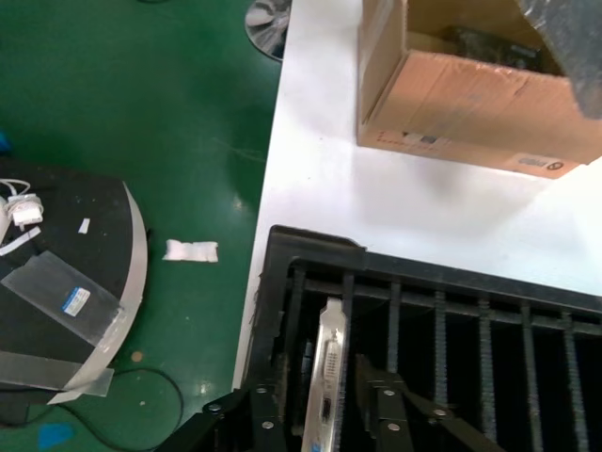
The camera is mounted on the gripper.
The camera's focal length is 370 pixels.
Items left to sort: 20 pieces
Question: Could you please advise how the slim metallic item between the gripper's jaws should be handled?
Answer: Grip it gently by its sides and lift it straight up so it doesn't scrape the slot.

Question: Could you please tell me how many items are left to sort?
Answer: There are 20 pieces left to sort.

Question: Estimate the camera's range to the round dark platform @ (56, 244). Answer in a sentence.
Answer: The depth is 79.2 centimeters.

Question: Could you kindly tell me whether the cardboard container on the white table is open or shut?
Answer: The cardboard container is open at the top.

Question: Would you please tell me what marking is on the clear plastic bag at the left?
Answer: A blue and white label

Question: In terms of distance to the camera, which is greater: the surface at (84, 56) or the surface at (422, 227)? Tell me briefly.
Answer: Probably the surface at (84, 56).

